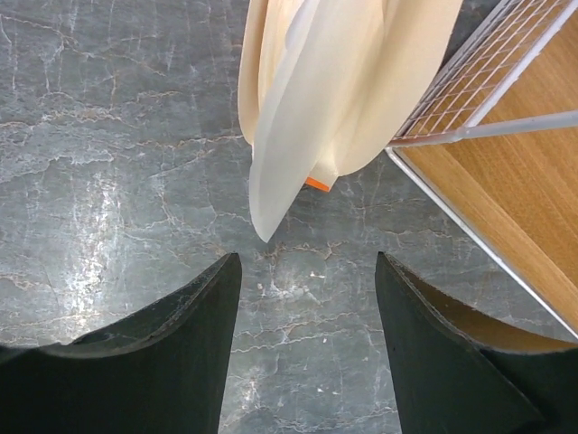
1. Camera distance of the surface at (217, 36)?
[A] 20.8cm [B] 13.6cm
A
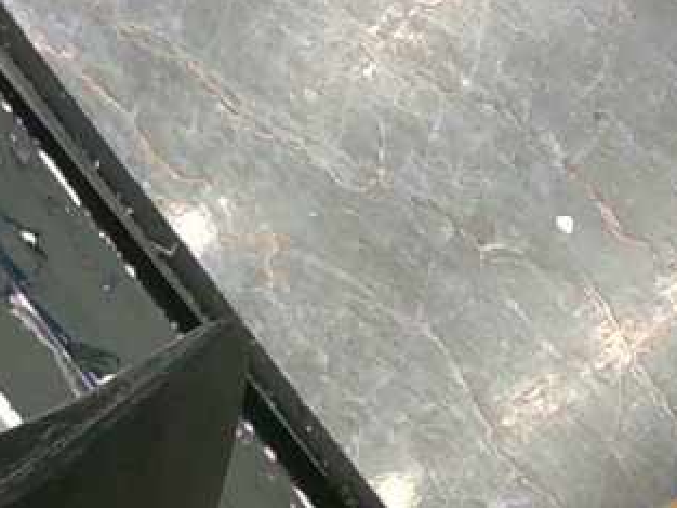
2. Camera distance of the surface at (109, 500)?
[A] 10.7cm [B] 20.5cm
A
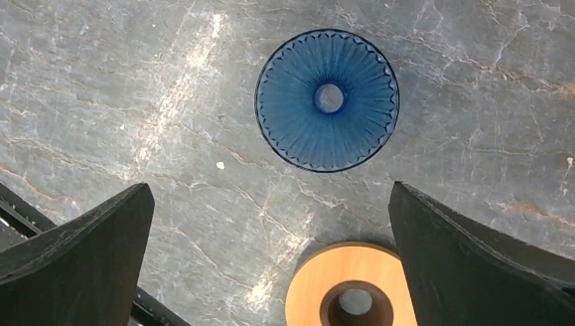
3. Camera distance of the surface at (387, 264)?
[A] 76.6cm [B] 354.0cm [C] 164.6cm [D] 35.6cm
D
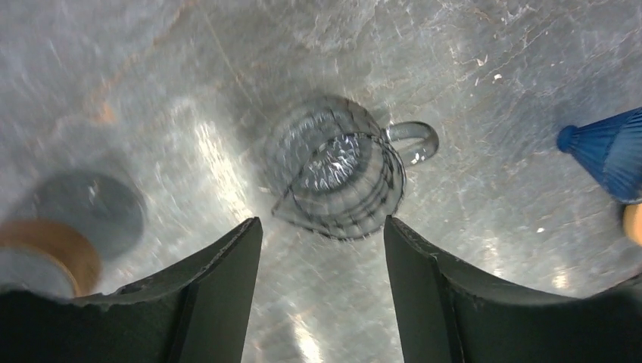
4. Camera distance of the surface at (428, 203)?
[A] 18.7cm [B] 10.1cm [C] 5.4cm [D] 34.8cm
D
